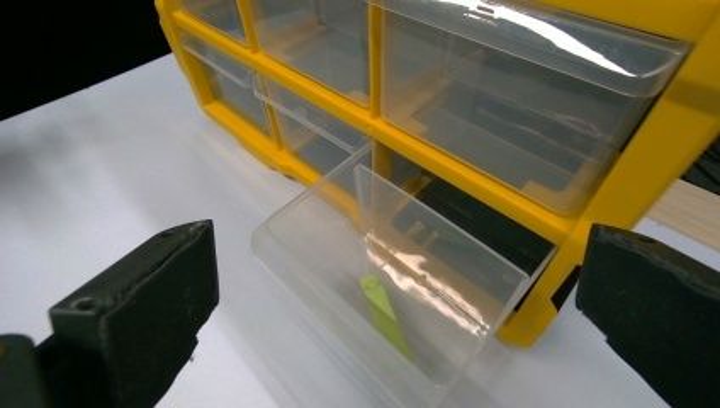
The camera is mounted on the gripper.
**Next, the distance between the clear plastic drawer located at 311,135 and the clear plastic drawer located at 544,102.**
Somewhere around 0.182 meters.

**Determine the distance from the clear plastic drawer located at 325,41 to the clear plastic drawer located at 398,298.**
0.175 meters

